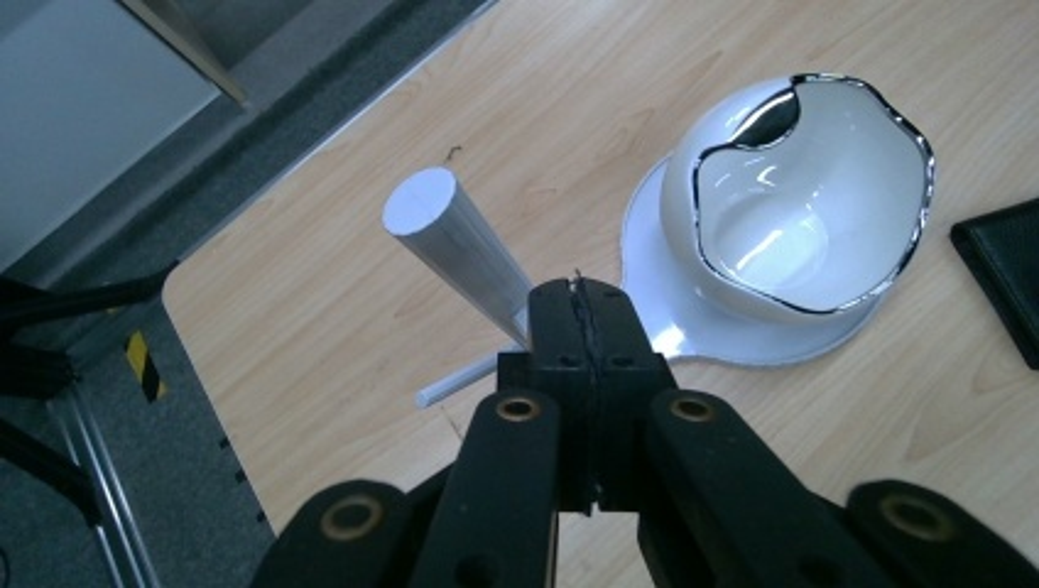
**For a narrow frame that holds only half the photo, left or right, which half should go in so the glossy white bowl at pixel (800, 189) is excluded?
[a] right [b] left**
[b] left

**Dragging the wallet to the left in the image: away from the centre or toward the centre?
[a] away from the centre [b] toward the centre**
[b] toward the centre

